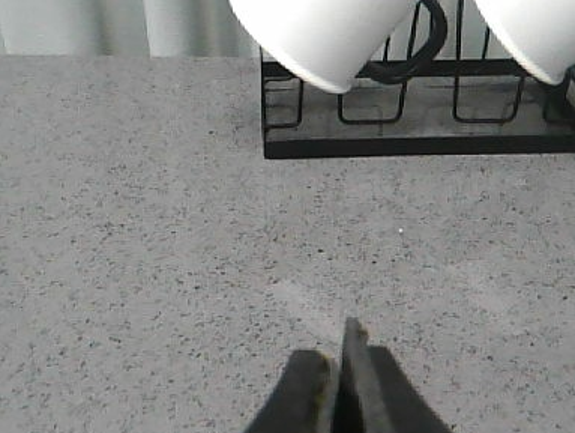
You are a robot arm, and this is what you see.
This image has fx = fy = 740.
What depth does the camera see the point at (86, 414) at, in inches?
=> 12.9 in
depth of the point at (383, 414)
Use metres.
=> 0.088 m
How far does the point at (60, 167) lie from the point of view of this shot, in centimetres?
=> 49.8 cm
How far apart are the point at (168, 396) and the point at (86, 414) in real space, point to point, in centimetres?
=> 3.5 cm
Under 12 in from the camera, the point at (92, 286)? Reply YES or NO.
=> NO
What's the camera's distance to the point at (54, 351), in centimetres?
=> 36.0 cm
